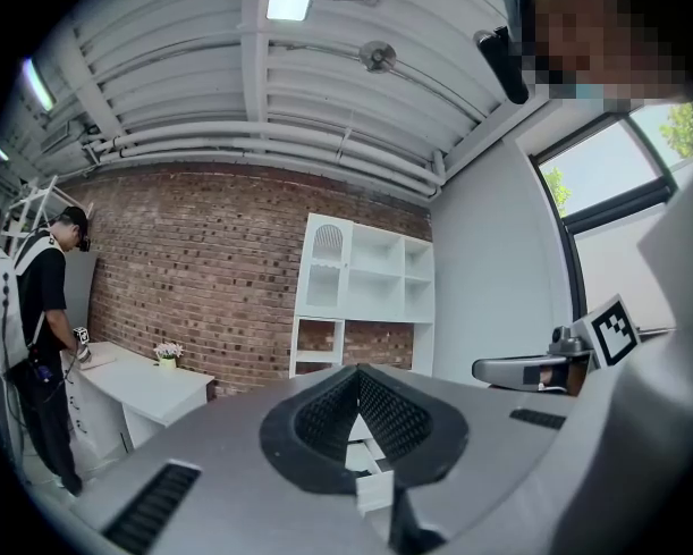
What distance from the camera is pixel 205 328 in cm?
100.5

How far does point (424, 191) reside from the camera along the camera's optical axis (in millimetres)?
1431

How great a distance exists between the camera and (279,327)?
1.158m

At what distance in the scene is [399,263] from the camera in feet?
3.921

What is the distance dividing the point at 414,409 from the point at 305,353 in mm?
1115

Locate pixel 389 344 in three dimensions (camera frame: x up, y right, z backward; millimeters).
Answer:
(-565, 359, -1361)

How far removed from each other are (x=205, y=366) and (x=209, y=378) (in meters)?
0.110

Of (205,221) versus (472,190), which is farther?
(472,190)

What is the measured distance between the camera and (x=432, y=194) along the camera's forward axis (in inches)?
58.78

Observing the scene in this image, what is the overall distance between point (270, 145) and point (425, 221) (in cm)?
165.6

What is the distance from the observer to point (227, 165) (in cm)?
123.1

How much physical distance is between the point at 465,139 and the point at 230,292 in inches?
92.95

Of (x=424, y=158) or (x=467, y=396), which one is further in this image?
(x=424, y=158)

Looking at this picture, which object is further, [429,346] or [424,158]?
[424,158]

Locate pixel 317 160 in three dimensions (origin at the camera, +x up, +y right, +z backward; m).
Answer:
(1.014, -0.261, -1.303)

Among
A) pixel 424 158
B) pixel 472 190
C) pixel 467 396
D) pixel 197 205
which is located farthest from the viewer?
pixel 424 158

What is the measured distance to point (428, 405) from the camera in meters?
0.059

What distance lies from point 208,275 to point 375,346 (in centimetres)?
140.5

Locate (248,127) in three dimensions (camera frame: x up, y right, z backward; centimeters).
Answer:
(107.7, -71.4, -89.8)

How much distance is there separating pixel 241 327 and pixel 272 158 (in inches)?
53.78

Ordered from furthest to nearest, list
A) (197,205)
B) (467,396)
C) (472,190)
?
(472,190)
(197,205)
(467,396)

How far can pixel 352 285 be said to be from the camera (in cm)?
127.9

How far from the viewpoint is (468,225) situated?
1268 mm
